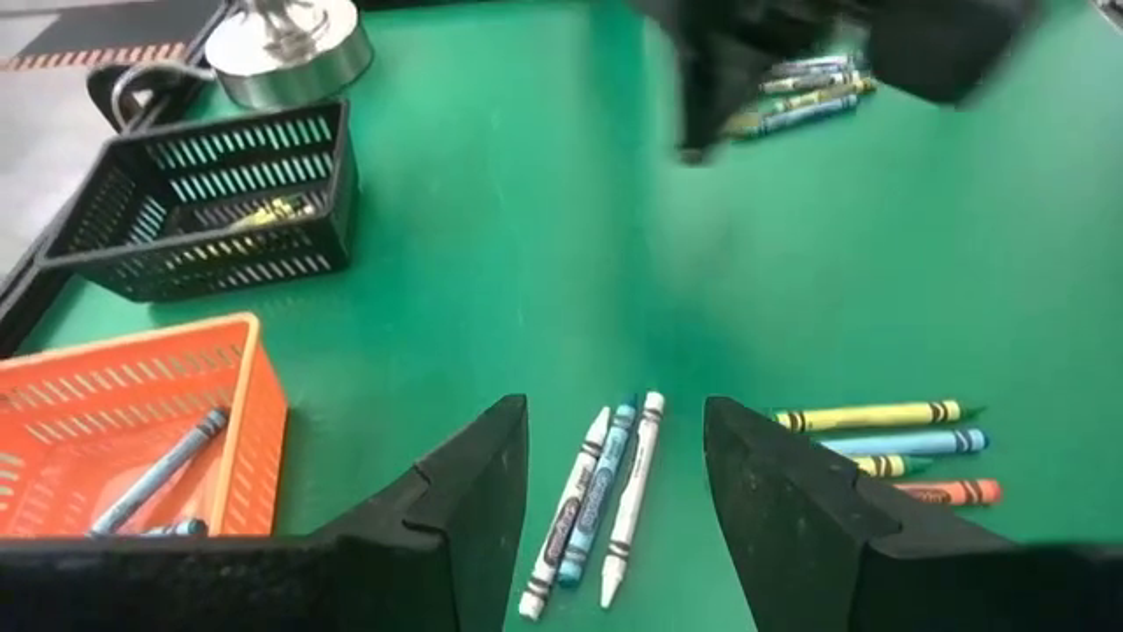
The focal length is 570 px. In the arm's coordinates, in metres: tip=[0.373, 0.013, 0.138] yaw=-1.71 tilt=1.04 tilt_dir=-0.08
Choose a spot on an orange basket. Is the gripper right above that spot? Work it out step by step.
Orange basket: pixel (102, 401)
Going straight down, the gripper lands at: (632, 602)
Offset right in the picture ≈ -0.241 m
Offset up in the picture ≈ 0.084 m
Picture right, in the arm's axes = (cos(yaw), sin(yaw)) = (cos(-1.71), sin(-1.71)) = (-0.139, -0.990)
Picture up, in the arm's axes = (-sin(yaw), cos(yaw)) = (0.990, -0.139)
Move = offset right * picture right + offset up * picture up = -0.241 * (-0.139, -0.990) + 0.084 * (0.990, -0.139) = (0.117, 0.227) m
Goal = tip + move = (0.373, 0.013) + (0.117, 0.227) = (0.490, 0.240) m
Distance to move = sqrt(0.117^2 + 0.227^2) = 0.255 m
Lined up (within 0.02 m)? 0.255 >= 0.02, so no
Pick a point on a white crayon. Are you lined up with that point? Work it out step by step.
White crayon: pixel (536, 594)
Going straight down, the gripper lands at: (632, 602)
Offset right in the picture ≈ -0.037 m
Offset up in the picture ≈ 0.002 m
Picture right, in the arm's axes = (cos(yaw), sin(yaw)) = (cos(-1.71), sin(-1.71)) = (-0.139, -0.990)
Picture up, in the arm's axes = (-sin(yaw), cos(yaw)) = (0.990, -0.139)
Move = offset right * picture right + offset up * picture up = -0.037 * (-0.139, -0.990) + 0.002 * (0.990, -0.139) = (0.007, 0.036) m
Goal = tip + move = (0.373, 0.013) + (0.007, 0.036) = (0.380, 0.049) m
Distance to move = sqrt(0.007^2 + 0.036^2) = 0.037 m
Lined up (within 0.02 m)? 0.037 >= 0.02, so no
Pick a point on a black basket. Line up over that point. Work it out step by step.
Black basket: pixel (181, 178)
Going straight down, the gripper lands at: (632, 602)
Offset right in the picture ≈ -0.276 m
Offset up in the picture ≈ 0.255 m
Picture right, in the arm's axes = (cos(yaw), sin(yaw)) = (cos(-1.71), sin(-1.71)) = (-0.139, -0.990)
Picture up, in the arm's axes = (-sin(yaw), cos(yaw)) = (0.990, -0.139)
Move = offset right * picture right + offset up * picture up = -0.276 * (-0.139, -0.990) + 0.255 * (0.990, -0.139) = (0.291, 0.238) m
Goal = tip + move = (0.373, 0.013) + (0.291, 0.238) = (0.664, 0.251) m
Distance to move = sqrt(0.291^2 + 0.238^2) = 0.376 m
Lined up before the move (within 0.02 m)? 0.376 >= 0.02, so no
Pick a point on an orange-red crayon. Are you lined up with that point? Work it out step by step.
Orange-red crayon: pixel (979, 490)
Going straight down, the gripper lands at: (632, 602)
Offset right in the picture ≈ 0.140 m
Offset up in the picture ≈ 0.035 m
Picture right, in the arm's axes = (cos(yaw), sin(yaw)) = (cos(-1.71), sin(-1.71)) = (-0.139, -0.990)
Picture up, in the arm's axes = (-sin(yaw), cos(yaw)) = (0.990, -0.139)
Move = offset right * picture right + offset up * picture up = 0.140 * (-0.139, -0.990) + 0.035 * (0.990, -0.139) = (0.015, -0.143) m
Goal = tip + move = (0.373, 0.013) + (0.015, -0.143) = (0.388, -0.130) m
Distance to move = sqrt(0.015^2 + (-0.143)^2) = 0.144 m
Lined up (within 0.02 m)? 0.144 >= 0.02, so no
